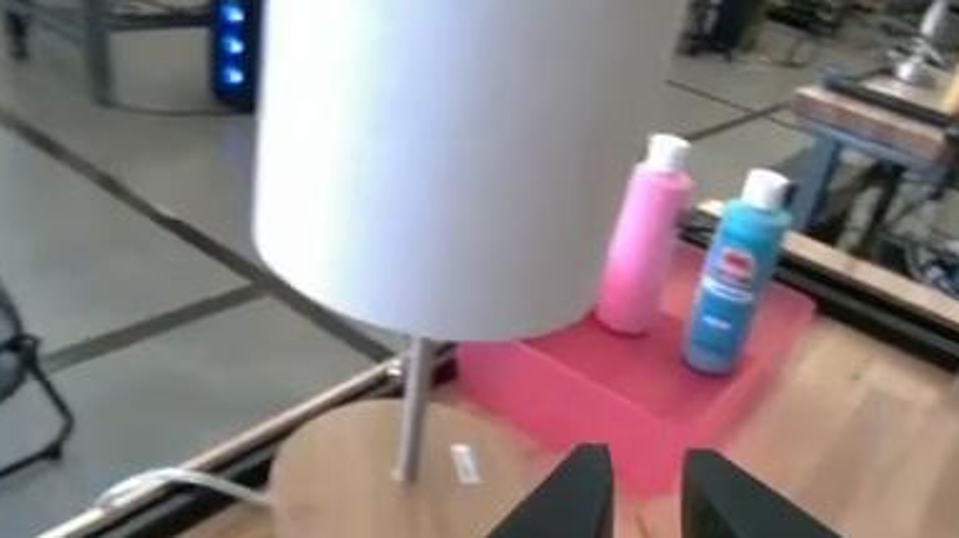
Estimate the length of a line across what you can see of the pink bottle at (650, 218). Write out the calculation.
Real size ≈ 16.6 cm
Edge pixels: (619, 330), (674, 135)
Size in pixels = √((674 − 619)² + (330 − 135)²) = 203 px
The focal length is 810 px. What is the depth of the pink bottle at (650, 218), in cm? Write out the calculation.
Depth = focal length × real size / size in pixels = 810 × 16.6 / 203 = 66.2 cm
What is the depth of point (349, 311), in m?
0.304
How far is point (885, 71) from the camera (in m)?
2.224
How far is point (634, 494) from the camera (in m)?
0.521
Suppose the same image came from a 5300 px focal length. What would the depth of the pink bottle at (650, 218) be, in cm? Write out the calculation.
Depth = focal length × real size / size in pixels = 5300 × 16.6 / 203 = 433.4 cm
